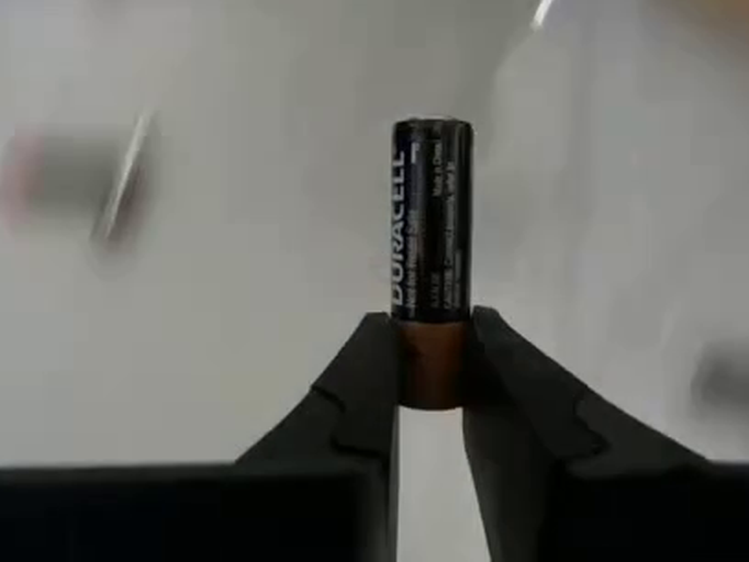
> Edge to edge, how wide is the dark battery at (x=430, y=140)? In cm, please. Tell me briefly.
The span of the dark battery at (x=430, y=140) from edge to edge is 1.3 centimetres.
> how long the dark battery at (x=430, y=140) in real life
In cm, please. Tell me briefly.
In real life, the dark battery at (x=430, y=140) is about 3.4 centimetres long.
